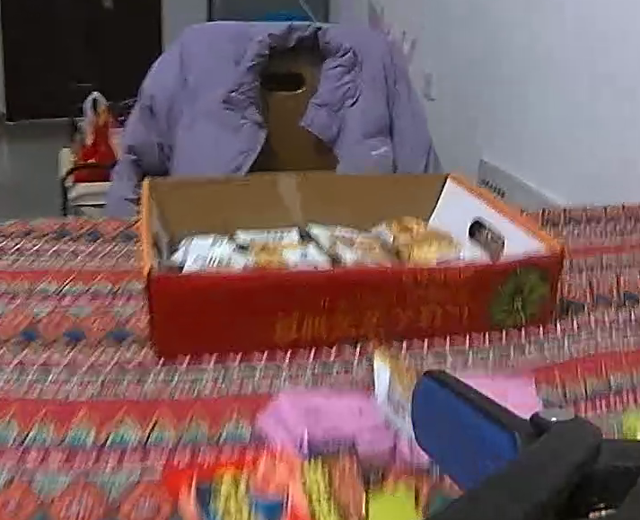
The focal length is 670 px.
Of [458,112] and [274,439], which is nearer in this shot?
[274,439]

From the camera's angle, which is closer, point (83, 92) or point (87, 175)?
point (87, 175)

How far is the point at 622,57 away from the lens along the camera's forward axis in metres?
1.15

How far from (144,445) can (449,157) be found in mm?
1668

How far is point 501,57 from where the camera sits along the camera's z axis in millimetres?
1606

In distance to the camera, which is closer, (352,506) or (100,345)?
(352,506)

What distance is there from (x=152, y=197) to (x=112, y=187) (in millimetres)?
855

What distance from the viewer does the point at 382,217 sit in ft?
2.33

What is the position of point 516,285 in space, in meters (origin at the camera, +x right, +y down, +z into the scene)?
(0.155, 0.021, 0.514)

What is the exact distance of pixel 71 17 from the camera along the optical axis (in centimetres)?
430.0

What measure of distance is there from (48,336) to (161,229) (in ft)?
0.60

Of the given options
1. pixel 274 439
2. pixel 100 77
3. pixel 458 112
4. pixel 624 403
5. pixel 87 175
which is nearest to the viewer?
pixel 274 439

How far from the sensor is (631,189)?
3.829 feet

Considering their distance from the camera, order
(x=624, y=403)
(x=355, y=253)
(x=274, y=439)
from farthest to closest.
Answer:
(x=355, y=253)
(x=624, y=403)
(x=274, y=439)

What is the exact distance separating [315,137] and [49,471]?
1066 mm

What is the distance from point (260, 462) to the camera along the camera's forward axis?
33.3 cm

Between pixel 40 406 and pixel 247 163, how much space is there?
939 mm

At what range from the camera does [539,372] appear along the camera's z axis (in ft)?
1.58

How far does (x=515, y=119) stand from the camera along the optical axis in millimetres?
1568

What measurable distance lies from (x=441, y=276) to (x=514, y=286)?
6.9 cm

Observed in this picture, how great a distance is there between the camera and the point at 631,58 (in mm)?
1123

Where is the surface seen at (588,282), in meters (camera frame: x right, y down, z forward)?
(0.268, 0.025, 0.629)

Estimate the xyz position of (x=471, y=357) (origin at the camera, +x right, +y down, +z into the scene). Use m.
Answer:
(0.116, 0.074, 0.496)
